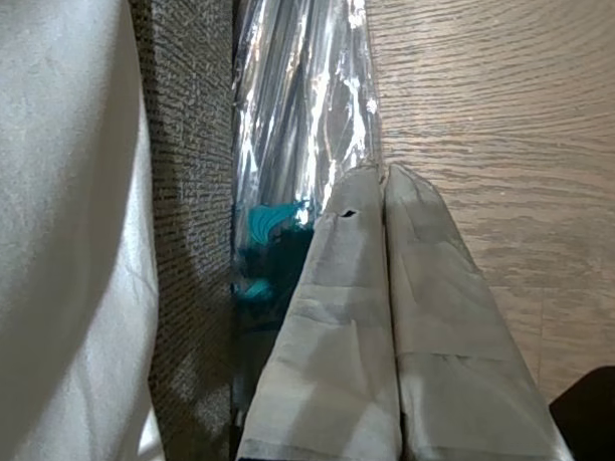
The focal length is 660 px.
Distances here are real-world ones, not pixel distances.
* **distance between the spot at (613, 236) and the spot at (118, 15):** 48.3 cm
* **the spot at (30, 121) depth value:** 15.0 cm
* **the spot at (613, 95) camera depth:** 54.3 cm
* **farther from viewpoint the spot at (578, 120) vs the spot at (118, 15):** the spot at (578, 120)
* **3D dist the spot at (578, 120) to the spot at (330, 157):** 22.3 cm
